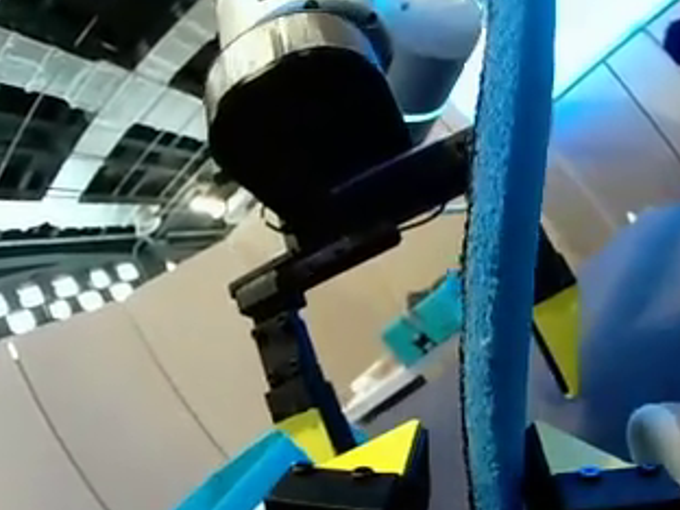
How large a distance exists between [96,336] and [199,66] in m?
5.326

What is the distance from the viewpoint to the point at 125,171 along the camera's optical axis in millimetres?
7100

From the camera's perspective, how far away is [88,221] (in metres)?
7.068

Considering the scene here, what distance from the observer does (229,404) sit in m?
2.432

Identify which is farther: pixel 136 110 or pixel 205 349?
pixel 136 110

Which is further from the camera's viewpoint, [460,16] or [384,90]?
[460,16]

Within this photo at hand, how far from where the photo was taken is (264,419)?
248.8 cm

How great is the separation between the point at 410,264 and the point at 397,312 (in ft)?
0.921

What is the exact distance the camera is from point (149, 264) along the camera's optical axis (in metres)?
7.896

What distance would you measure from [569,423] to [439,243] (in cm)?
201.5

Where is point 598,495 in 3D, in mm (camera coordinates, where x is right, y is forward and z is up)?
(44, 66, -45)

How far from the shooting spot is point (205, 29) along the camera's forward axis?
5695 mm

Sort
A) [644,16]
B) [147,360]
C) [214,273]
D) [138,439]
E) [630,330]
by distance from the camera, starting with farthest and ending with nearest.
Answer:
[214,273], [147,360], [138,439], [644,16], [630,330]

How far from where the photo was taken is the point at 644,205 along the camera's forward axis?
1734mm

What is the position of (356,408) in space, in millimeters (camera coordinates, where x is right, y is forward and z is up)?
(44, 1793, -613)

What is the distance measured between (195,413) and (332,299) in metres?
1.020

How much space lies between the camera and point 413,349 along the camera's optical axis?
5.421 feet
